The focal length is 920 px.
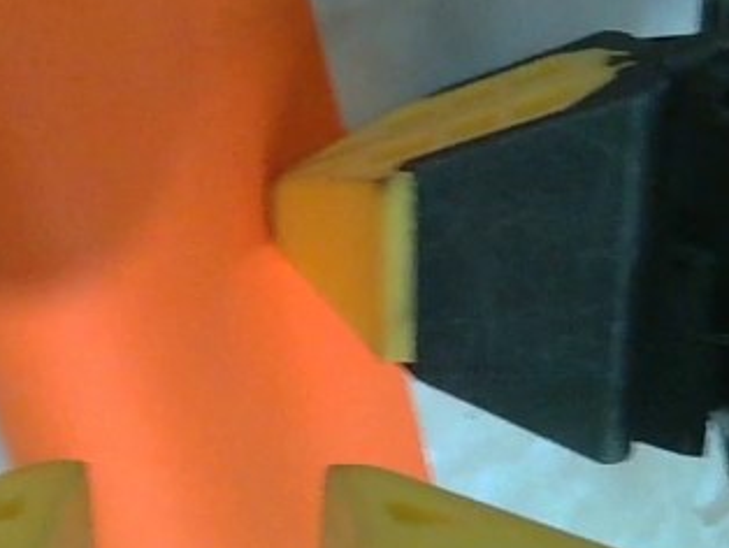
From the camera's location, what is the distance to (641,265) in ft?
0.462

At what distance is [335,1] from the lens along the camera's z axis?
17.2cm

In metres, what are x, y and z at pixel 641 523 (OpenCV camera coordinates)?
(0.075, 0.068, 0.278)

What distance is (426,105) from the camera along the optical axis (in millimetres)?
177

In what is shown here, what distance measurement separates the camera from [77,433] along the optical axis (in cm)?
15.4

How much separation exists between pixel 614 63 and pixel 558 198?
29 millimetres

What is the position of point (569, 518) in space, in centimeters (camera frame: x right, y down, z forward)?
(5.1, 6.2, 25.6)

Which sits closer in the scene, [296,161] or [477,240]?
[477,240]

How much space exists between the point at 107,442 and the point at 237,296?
0.116 ft

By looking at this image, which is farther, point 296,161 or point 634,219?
point 296,161

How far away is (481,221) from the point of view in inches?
5.53

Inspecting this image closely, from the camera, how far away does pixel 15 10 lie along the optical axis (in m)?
0.129

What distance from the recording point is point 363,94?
182mm

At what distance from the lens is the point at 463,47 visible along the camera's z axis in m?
0.195

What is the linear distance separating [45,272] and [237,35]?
0.177 feet

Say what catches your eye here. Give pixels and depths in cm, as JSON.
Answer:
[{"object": "paper", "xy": [73, 29], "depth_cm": 13.6}]

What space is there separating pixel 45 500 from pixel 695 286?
10.0cm
